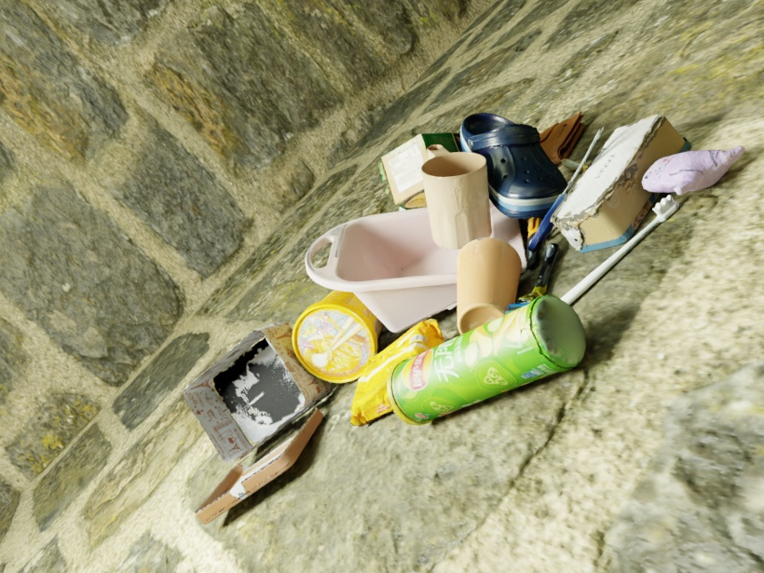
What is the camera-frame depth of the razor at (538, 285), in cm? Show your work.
Opposite edges: (555, 243), (515, 309)
Real size across the line of sight: about 8.6 cm
Size in pixels = sqrt((555 - 515)^2 + (309 - 243)^2) = 77 px
Focal length: about 850 px
Depth = focal length * real size / size in pixels = 850 * 8.6 / 77 = 94.9 cm
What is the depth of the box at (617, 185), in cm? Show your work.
Opposite edges: (666, 118), (575, 248)
Real size across the line of sight: about 17.8 cm
Size in pixels = sqrt((666 - 575)^2 + (248 - 118)^2) = 159 px
Depth = focal length * real size / size in pixels = 850 * 17.8 / 159 = 95.2 cm
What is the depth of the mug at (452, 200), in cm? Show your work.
Opposite edges: (456, 152), (456, 249)
Real size across the line of sight: about 12.7 cm
Size in pixels = 249 - 152 = 97 px
Depth = focal length * real size / size in pixels = 850 * 12.7 / 97 = 111.3 cm
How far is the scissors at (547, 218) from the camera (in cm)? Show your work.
Opposite edges: (603, 130), (527, 249)
Real size across the line of sight: about 16.8 cm
Size in pixels = sqrt((603 - 527)^2 + (249 - 130)^2) = 141 px
Depth = focal length * real size / size in pixels = 850 * 16.8 / 141 = 101.3 cm
